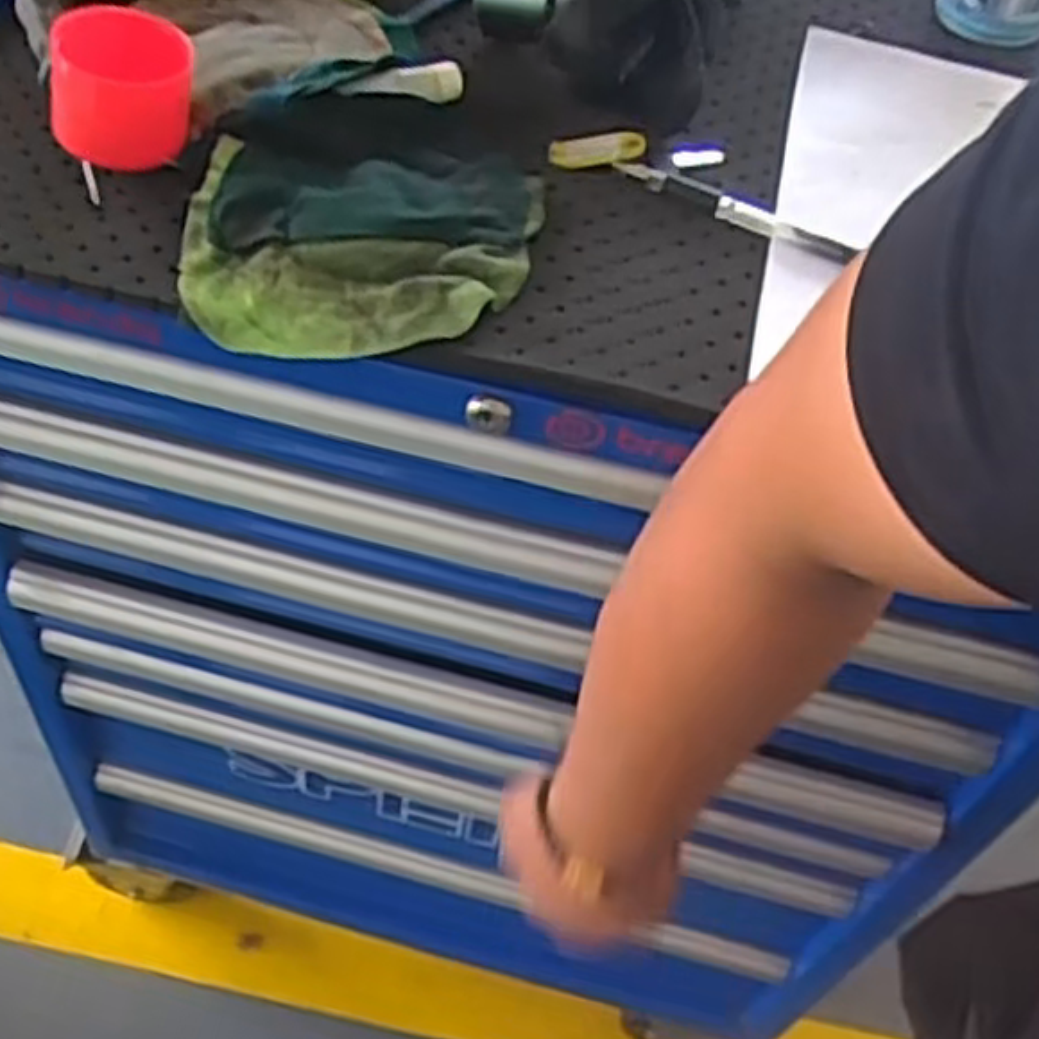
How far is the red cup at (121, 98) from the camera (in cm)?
58.9
